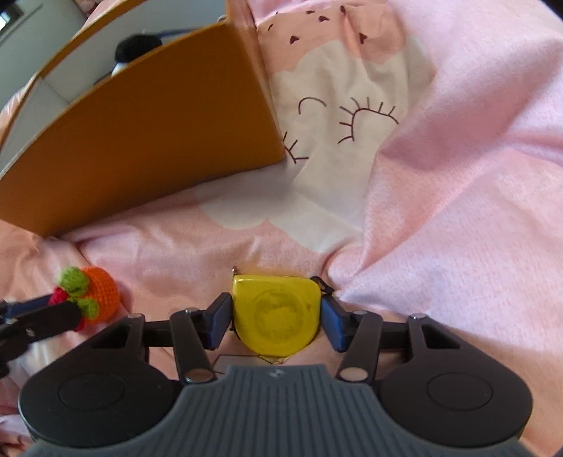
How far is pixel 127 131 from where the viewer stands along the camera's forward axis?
0.423 feet

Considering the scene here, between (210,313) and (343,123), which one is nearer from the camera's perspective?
(210,313)

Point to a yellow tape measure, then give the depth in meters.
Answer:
(277, 311), 0.129 meters

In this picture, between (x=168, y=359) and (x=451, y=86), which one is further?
(x=168, y=359)

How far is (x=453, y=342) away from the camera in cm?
6.9

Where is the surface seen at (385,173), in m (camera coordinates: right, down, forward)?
(0.064, -0.037, 0.143)

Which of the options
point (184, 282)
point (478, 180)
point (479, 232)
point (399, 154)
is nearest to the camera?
point (479, 232)

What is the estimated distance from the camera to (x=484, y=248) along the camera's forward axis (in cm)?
8.4

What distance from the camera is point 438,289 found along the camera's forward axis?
0.090 meters

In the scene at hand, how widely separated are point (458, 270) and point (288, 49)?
0.734 feet

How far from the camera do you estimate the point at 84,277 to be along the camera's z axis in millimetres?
139

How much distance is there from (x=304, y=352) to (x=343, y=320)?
0.141ft

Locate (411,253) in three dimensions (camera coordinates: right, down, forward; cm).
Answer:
(6.3, 0.8, 11.1)

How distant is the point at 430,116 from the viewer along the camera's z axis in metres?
0.112

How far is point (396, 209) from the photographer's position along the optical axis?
0.141m

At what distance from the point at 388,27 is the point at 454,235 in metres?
0.185

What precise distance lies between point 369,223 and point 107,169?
0.585 ft

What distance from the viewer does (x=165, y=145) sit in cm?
15.0
